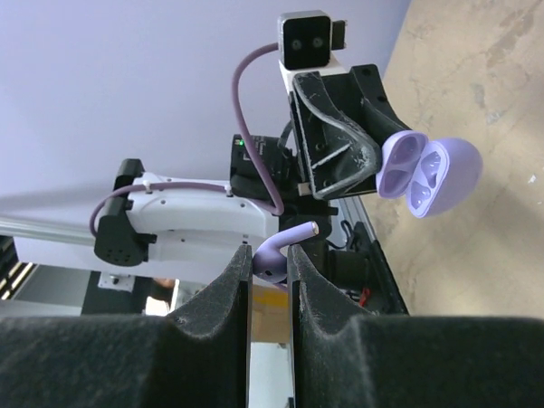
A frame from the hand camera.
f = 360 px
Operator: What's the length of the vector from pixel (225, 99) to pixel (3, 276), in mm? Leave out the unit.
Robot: 3212
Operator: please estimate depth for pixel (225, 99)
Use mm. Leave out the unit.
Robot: 705
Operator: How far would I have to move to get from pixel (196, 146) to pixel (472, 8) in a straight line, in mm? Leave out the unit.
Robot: 533
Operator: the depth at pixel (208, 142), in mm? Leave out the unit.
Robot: 755
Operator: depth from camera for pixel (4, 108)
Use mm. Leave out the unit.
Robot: 705
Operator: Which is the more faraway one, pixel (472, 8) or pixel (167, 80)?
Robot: pixel (167, 80)
